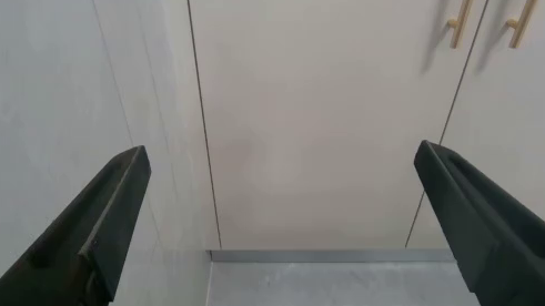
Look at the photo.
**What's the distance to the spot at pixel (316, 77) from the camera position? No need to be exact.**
approx. 549 millimetres

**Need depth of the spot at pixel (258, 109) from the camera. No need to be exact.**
approx. 577 millimetres

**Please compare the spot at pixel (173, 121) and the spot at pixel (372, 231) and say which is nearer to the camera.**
the spot at pixel (173, 121)

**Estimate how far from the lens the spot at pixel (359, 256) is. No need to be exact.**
approx. 880 millimetres

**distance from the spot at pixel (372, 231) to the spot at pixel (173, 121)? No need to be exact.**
approx. 472 millimetres

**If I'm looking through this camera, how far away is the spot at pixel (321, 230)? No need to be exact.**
approx. 747 millimetres

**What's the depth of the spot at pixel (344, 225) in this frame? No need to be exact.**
approx. 743 millimetres

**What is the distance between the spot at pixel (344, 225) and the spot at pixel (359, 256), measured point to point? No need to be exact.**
approx. 184 millimetres

